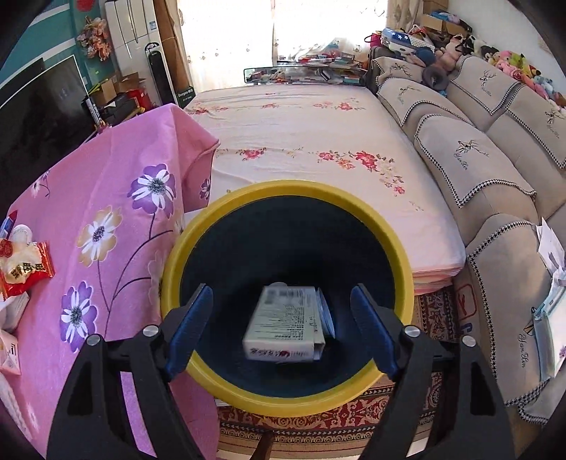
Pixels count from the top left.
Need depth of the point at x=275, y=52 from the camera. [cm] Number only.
184.6
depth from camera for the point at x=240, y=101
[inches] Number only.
61.8
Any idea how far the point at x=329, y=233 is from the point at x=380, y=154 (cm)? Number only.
99.8
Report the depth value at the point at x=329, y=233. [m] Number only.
0.260
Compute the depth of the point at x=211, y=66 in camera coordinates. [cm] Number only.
190.6
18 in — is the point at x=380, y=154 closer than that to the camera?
No.
